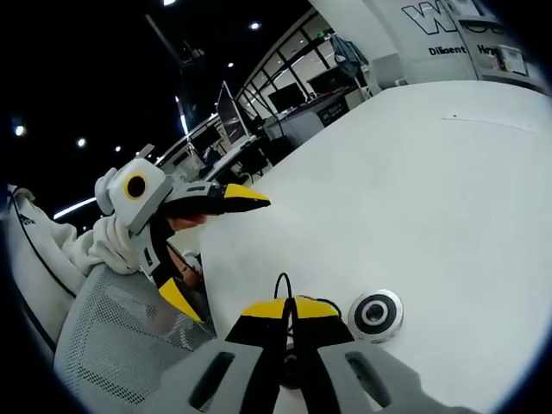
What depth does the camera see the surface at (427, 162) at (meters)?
Approximately 0.20 m.
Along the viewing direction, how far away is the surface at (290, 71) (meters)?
Approximately 3.17 m.
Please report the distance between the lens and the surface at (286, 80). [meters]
Approximately 3.46 m.
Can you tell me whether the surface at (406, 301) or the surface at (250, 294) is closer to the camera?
The surface at (406, 301).
